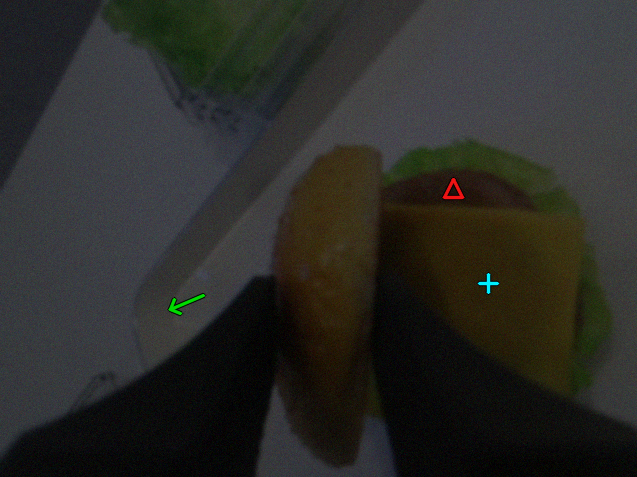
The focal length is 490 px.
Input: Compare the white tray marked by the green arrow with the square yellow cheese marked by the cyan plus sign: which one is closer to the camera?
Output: The square yellow cheese
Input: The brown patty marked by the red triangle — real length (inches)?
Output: 1.9 in
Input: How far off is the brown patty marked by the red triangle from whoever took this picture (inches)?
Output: 6.8 in
